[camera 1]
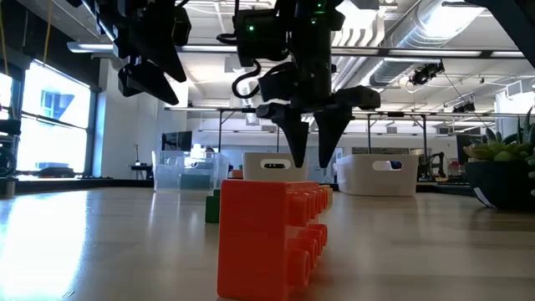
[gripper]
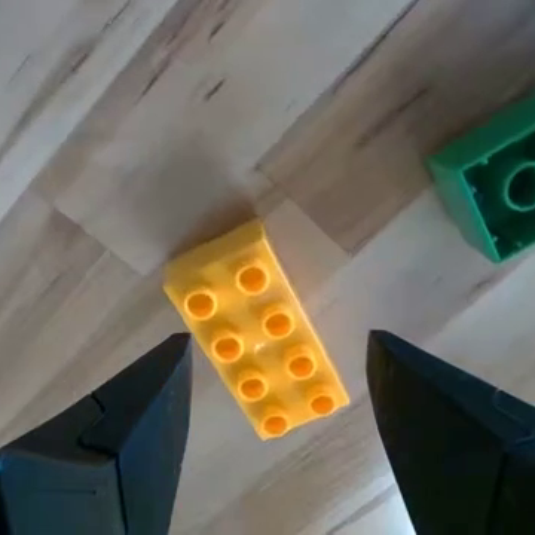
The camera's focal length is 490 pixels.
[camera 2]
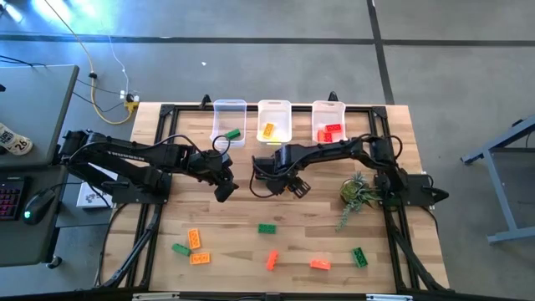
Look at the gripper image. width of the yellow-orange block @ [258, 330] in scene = 0.031 metres
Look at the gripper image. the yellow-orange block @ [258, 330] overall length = 0.067 metres
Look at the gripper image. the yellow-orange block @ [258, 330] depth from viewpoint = 0.143 metres
